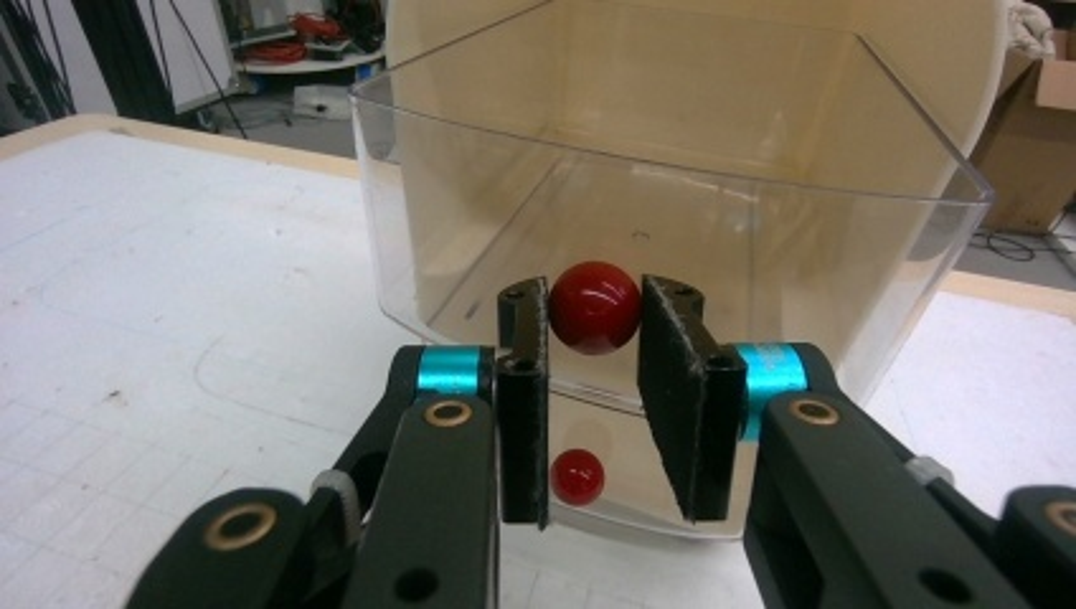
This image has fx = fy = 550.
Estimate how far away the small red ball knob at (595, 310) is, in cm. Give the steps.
Physical size ≈ 2.0 cm
Opposite edges: (595, 262), (595, 353)
Apparent size = 353 - 262 = 91 px
Distance from the camera = focal length × physical size / apparent size = 550 × 2.0 / 91 = 12.1 cm
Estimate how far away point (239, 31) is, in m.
2.271
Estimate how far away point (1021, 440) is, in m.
0.263
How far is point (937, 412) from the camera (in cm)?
27.5
